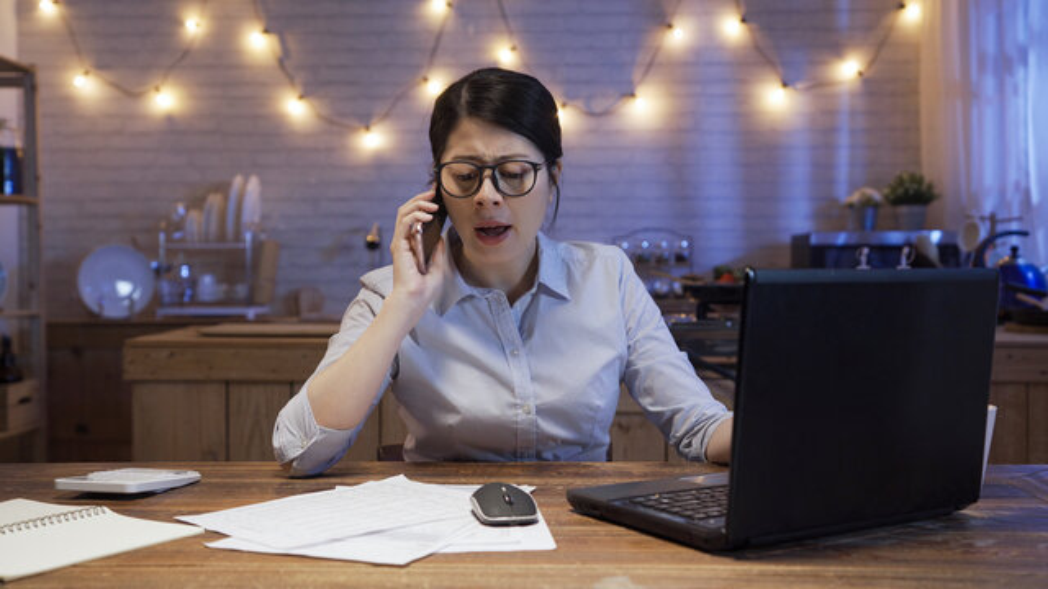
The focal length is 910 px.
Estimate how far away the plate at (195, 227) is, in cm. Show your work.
Opposite edges: (193, 209), (193, 241)
Actual size ≈ 16.4 cm
Apparent size = 241 - 209 = 32 px
Distance from the camera = focal length * actual size / apparent size = 910 * 16.4 / 32 = 466.4 cm
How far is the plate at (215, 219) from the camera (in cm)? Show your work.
Opposite edges: (214, 192), (212, 241)
Actual size ≈ 24.9 cm
Apparent size = sqrt((214 - 212)^2 + (241 - 192)^2) = 49 px
Distance from the camera = focal length * actual size / apparent size = 910 * 24.9 / 49 = 462.4 cm
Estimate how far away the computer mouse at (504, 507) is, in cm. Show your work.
Opposite edges: (470, 504), (536, 504)
Actual size ≈ 7.4 cm
Apparent size = 536 - 470 = 66 px
Distance from the camera = focal length * actual size / apparent size = 910 * 7.4 / 66 = 102.0 cm
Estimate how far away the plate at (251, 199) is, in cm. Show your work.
Opposite edges: (253, 174), (250, 228)
Actual size ≈ 27.7 cm
Apparent size = sqrt((253 - 250)^2 + (228 - 174)^2) = 54 px
Distance from the camera = focal length * actual size / apparent size = 910 * 27.7 / 54 = 466.8 cm
